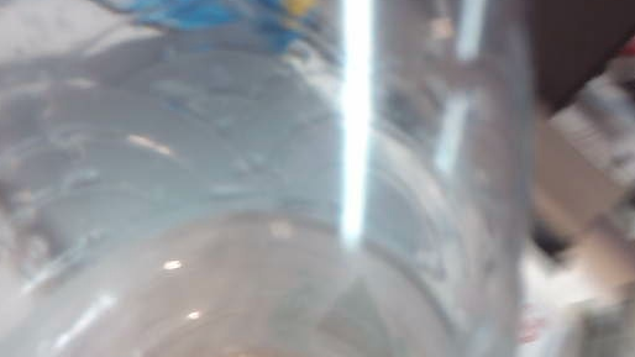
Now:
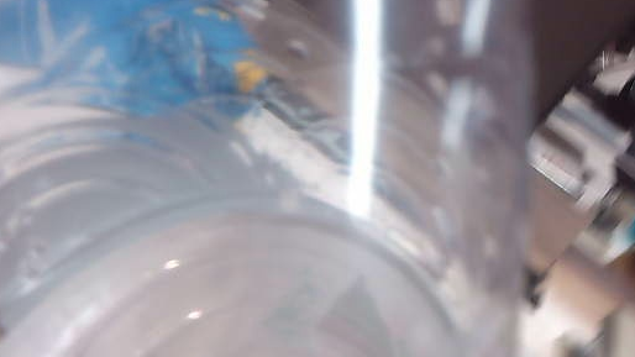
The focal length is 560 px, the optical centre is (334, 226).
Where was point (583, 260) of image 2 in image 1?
[612, 232]
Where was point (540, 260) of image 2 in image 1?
[569, 226]
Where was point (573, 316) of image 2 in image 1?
[595, 285]
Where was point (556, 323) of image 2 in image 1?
[577, 288]
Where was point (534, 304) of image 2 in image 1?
[556, 265]
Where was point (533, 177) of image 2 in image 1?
[571, 141]
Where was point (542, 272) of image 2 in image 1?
[568, 239]
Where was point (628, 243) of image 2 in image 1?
out of view
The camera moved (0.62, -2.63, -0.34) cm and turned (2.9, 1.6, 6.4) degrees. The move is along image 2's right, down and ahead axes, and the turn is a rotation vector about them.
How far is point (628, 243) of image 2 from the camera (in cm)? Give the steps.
Same point in image 1: out of view, so can't triangulate
Depth by eye ≈ 60.6 cm
